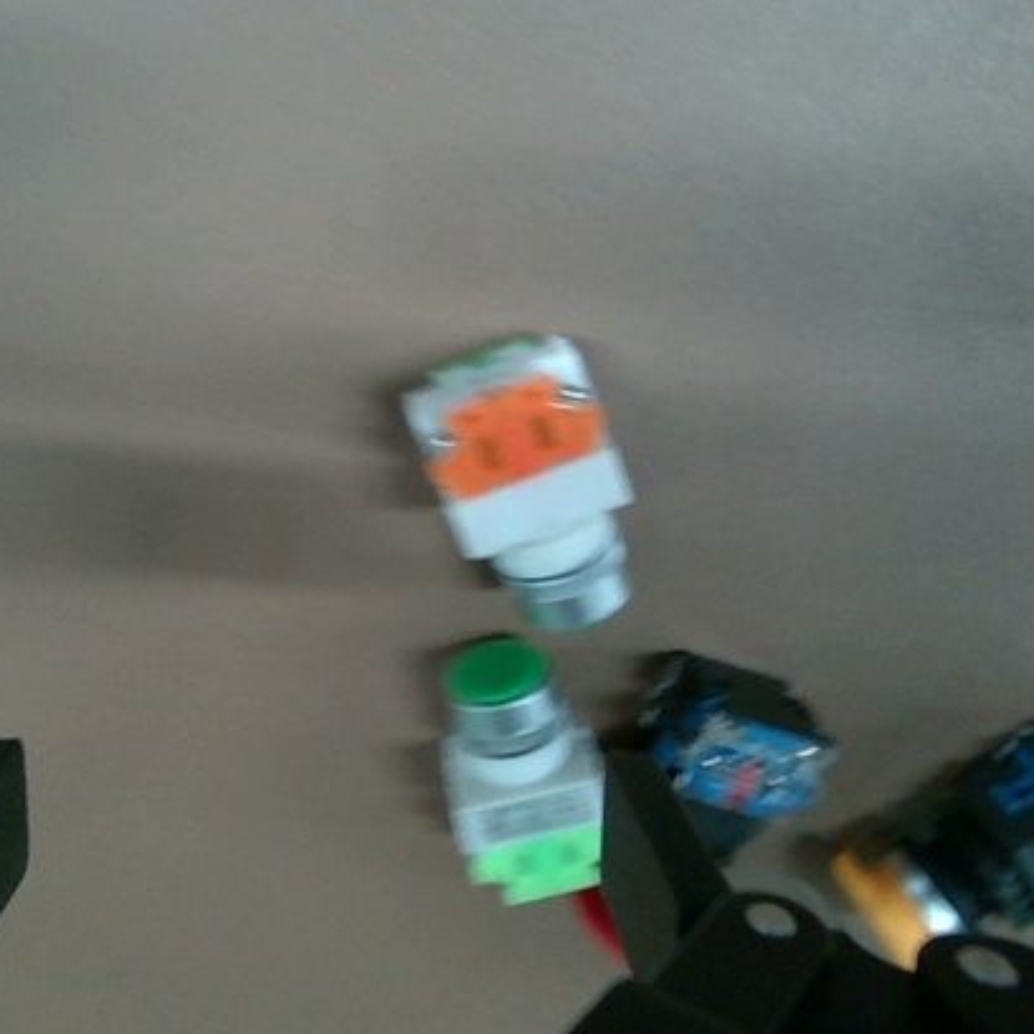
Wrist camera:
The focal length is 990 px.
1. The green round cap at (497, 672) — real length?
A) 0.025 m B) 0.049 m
A)
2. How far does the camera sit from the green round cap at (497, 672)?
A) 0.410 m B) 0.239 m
B)
